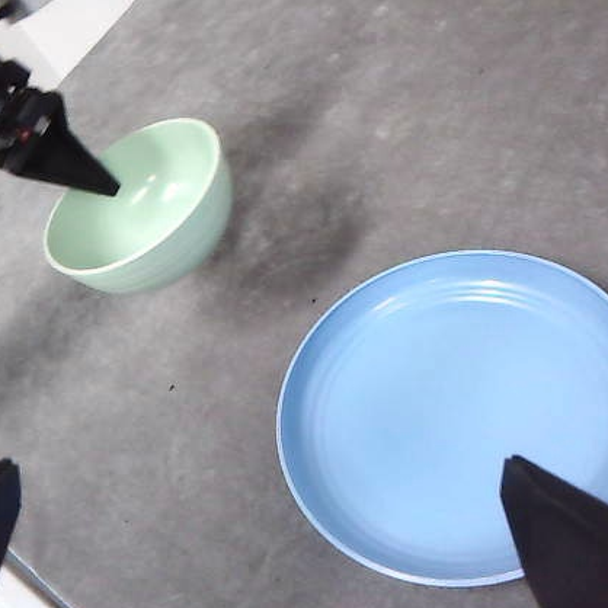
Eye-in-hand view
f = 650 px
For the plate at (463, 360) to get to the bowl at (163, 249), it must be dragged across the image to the left.
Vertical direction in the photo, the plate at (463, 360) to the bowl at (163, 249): up.
